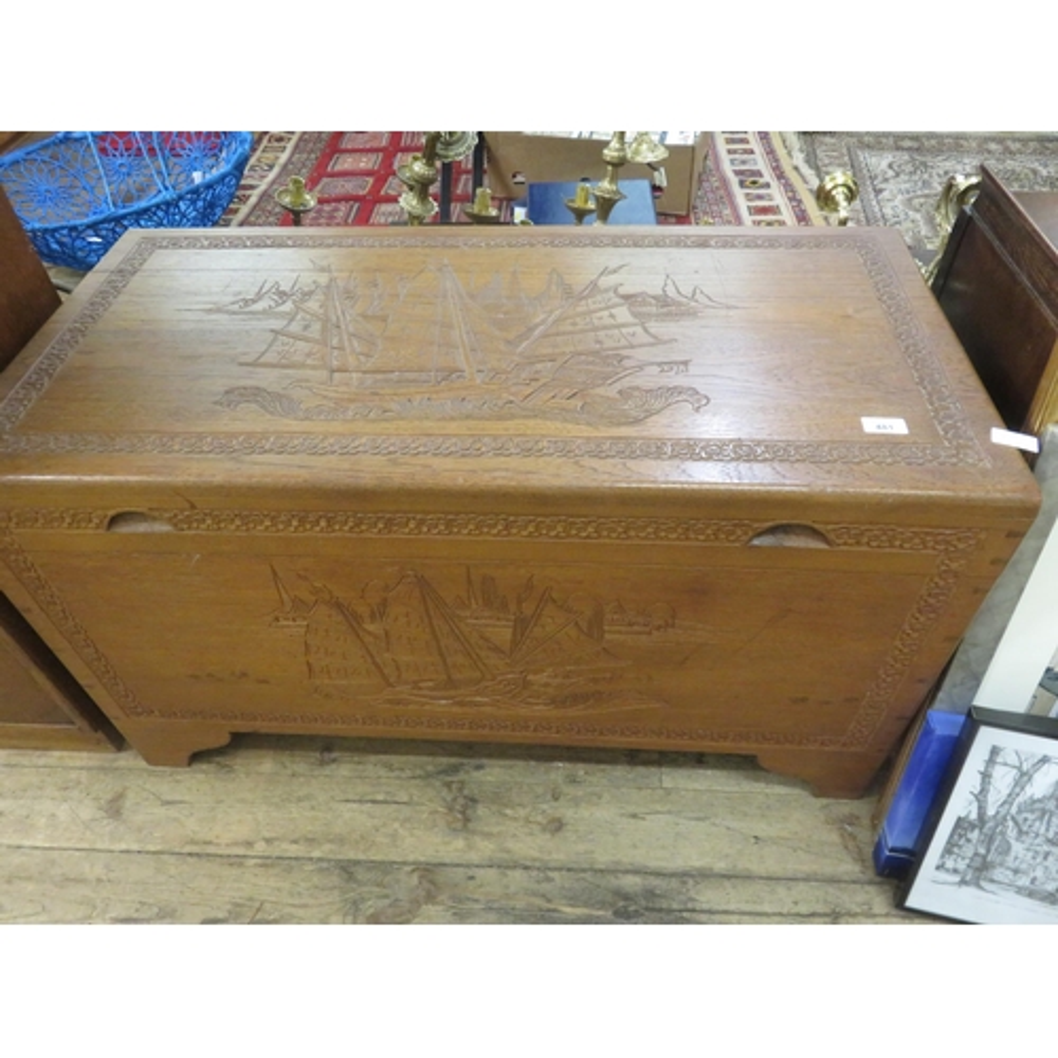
The camera's distance to the surface at (96, 295) comes out to 46 in.
The recessed handle @ (790, 536) has a depth from the camera of 39 in.
Taking depth into account, the surface at (3, 333) and the recessed handle @ (790, 536) are 33 in apart.
